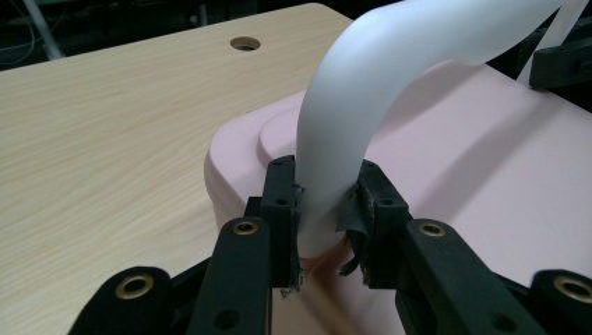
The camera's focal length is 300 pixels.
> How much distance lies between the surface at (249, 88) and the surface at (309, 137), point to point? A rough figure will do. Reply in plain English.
About 36 centimetres, straight-line.
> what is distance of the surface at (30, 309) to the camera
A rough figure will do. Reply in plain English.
It's 21 centimetres away.
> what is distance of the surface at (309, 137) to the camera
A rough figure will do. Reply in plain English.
It's about 8 centimetres away.
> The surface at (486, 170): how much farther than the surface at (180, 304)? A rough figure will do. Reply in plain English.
Roughly 8 centimetres farther from the camera.
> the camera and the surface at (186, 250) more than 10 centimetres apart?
yes
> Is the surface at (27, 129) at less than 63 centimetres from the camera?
yes
